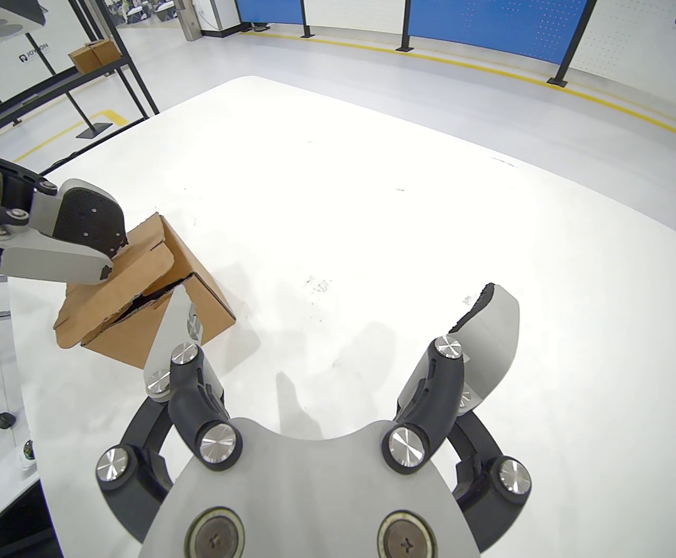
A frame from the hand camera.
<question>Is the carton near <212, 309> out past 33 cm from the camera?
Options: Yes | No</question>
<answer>No</answer>
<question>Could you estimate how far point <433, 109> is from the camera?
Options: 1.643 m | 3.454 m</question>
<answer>1.643 m</answer>
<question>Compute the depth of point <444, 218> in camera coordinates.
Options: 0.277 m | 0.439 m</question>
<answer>0.277 m</answer>
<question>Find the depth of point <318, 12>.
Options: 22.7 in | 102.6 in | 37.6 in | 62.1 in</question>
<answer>102.6 in</answer>
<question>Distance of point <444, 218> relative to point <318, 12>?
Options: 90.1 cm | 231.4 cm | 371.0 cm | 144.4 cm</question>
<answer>371.0 cm</answer>
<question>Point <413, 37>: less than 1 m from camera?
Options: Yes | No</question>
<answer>No</answer>
